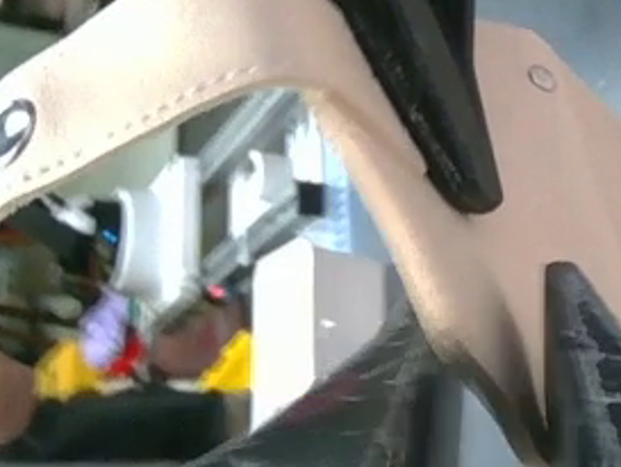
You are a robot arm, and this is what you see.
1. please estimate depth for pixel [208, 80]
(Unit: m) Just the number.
0.123
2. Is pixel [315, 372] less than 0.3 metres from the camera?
no
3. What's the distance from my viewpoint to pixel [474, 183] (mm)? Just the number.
150
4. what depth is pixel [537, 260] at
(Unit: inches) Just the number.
6.2
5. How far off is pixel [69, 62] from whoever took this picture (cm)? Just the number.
13.4
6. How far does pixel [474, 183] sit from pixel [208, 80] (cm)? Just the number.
4.7
